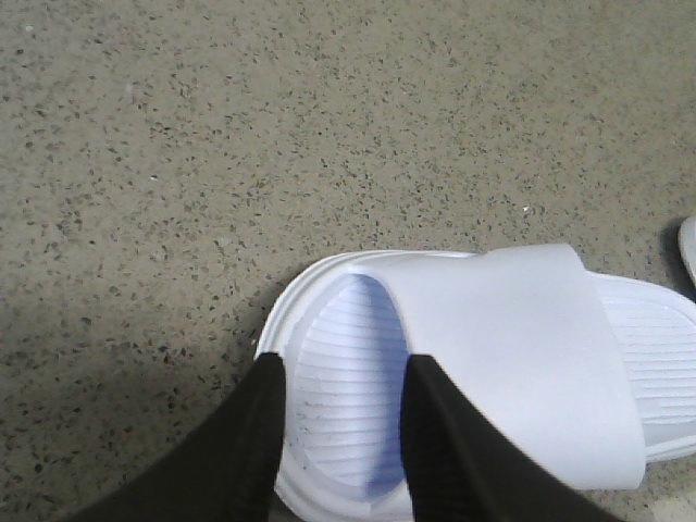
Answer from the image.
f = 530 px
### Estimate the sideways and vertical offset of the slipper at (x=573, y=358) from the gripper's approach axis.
right by 3.0 in and down by 1.2 in

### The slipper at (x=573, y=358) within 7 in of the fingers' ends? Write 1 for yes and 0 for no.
1

